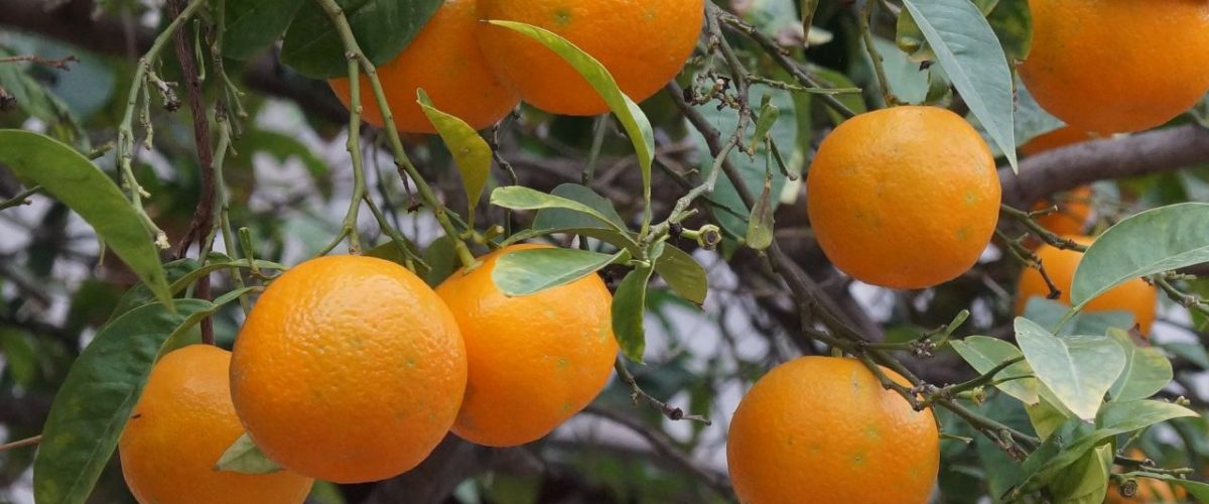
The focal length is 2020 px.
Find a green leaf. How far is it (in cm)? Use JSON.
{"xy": [600, 87], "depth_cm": 64.0}
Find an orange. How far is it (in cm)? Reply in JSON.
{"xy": [347, 370], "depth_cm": 62.2}
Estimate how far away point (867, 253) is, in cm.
73.8
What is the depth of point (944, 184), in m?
0.726
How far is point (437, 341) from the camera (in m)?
0.632
